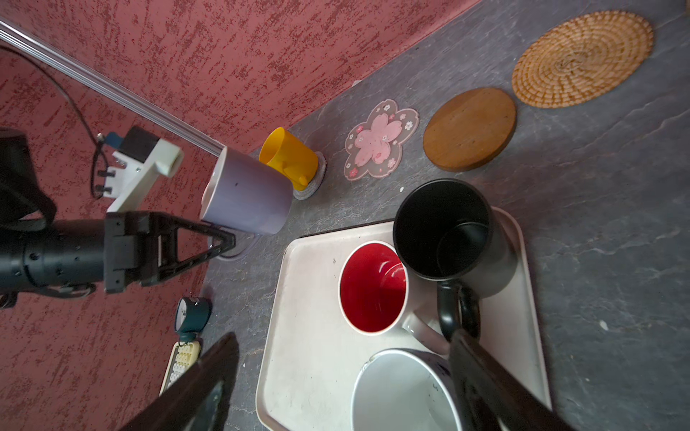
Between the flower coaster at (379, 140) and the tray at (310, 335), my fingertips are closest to the tray.
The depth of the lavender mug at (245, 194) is 261 mm.
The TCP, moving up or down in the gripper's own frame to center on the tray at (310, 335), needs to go 240 mm down.
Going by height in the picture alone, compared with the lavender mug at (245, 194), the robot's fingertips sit lower.
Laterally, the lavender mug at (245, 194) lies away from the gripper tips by 104 mm to the left.
